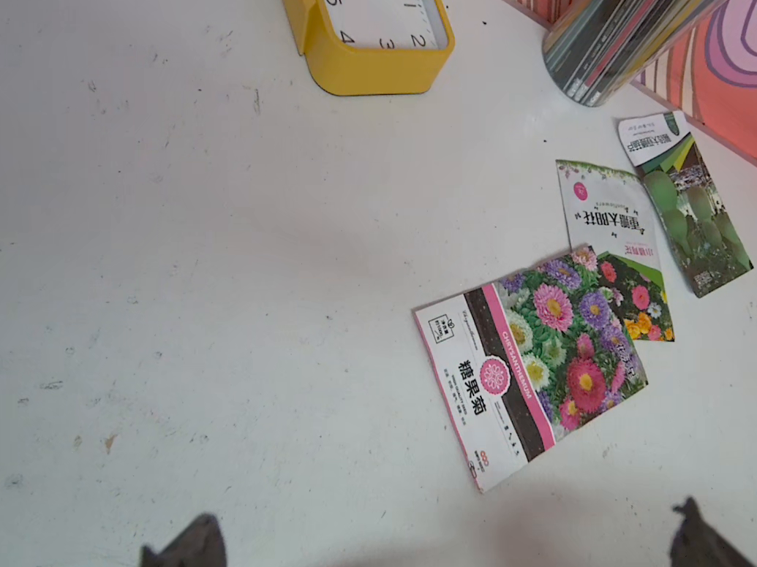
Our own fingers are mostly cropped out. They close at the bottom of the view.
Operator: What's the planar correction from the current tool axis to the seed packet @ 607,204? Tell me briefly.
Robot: Move the gripper 5.8 inches right and 2.5 inches down.
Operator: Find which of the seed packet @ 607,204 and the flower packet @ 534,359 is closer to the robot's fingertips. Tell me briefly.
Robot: The flower packet is closer.
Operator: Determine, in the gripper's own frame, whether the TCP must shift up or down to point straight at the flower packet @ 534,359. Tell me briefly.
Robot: It's down in the gripper's frame.
